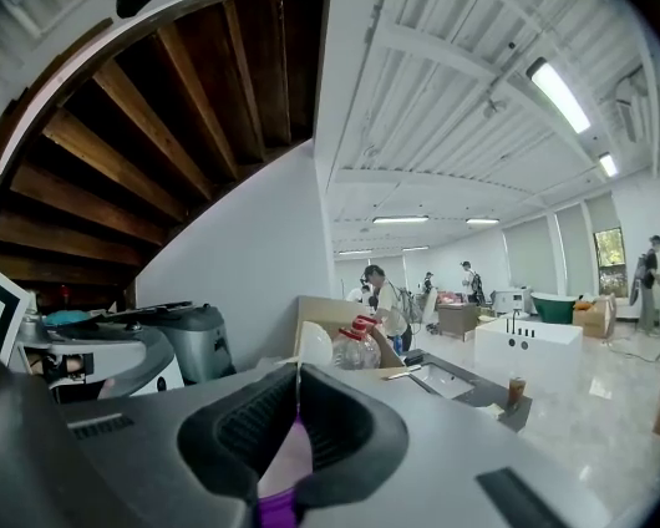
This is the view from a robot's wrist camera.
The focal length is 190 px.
(1) Tell me the distance from the camera to the spot at <351, 125>.
1. 2.45 m
2. 1.28 m
3. 4.68 m
Solution: 2
(2) Which has the larger distance to the camera, the spot at <248, 309> or the spot at <348, 161>?
1. the spot at <248, 309>
2. the spot at <348, 161>
Solution: 2
(3) Tell me how far into the scene the spot at <426, 371> sits, measured from the camera.
1. 1.62 m
2. 0.68 m
3. 0.44 m
4. 1.05 m
Solution: 4
(4) Of the spot at <452, 389> and the spot at <432, 157>, which is a longer way from the camera?
1. the spot at <432, 157>
2. the spot at <452, 389>
Solution: 1
(5) Report the depth value at the spot at <326, 188>.
1. 0.53 m
2. 0.26 m
3. 1.10 m
4. 2.30 m
Solution: 4
(6) If I drew a straight line from the spot at <248, 309> to the spot at <351, 125>, how long would it be?
1. 3.65 m
2. 1.63 m
3. 1.09 m
4. 2.44 m
Solution: 2
